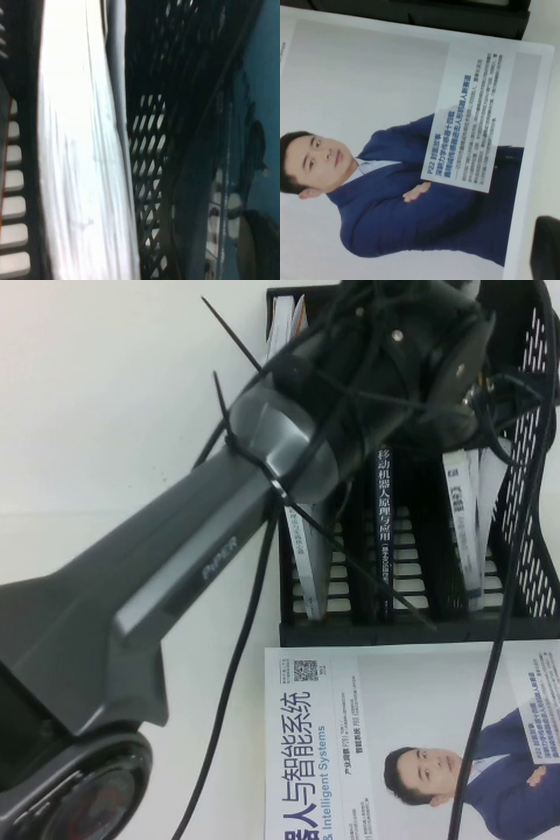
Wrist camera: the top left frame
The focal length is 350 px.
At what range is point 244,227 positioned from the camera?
0.104 metres

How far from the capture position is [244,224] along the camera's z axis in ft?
0.342

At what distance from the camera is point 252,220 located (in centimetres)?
9.9

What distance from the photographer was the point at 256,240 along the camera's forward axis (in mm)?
89

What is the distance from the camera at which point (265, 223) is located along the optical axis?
0.095 metres
